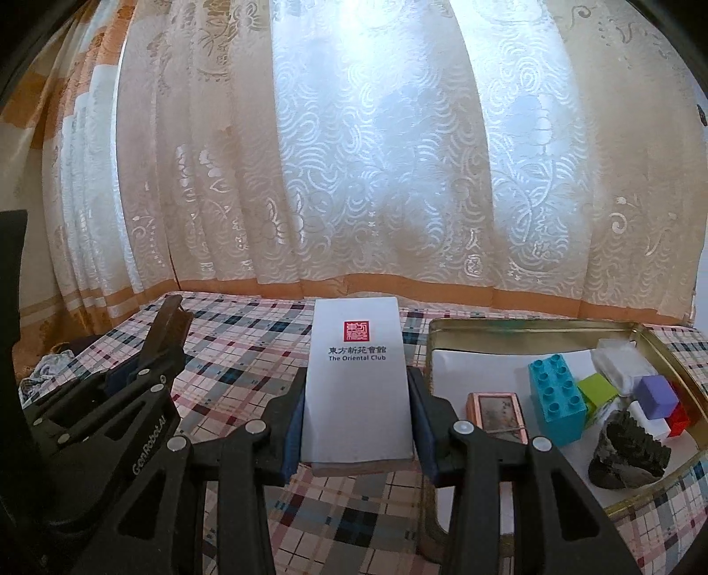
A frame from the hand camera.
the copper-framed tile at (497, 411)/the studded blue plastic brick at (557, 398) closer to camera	the studded blue plastic brick
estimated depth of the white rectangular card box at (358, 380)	10.2 centimetres
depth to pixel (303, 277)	40.5 centimetres
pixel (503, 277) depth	33.5 centimetres
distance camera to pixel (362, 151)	33.4 centimetres
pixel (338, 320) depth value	12.1 centimetres
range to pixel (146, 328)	36.4 centimetres
